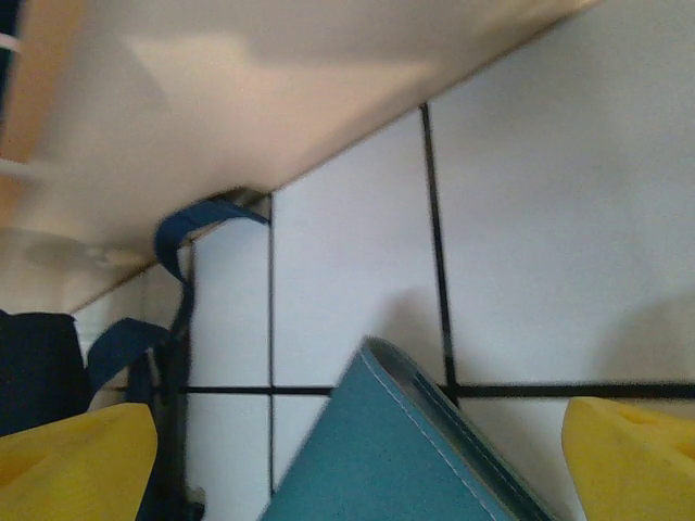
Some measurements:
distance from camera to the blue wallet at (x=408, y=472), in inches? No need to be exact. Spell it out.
four inches

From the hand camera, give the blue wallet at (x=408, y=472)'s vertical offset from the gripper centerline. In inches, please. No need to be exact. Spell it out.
down: one inch

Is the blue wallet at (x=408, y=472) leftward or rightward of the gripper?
right

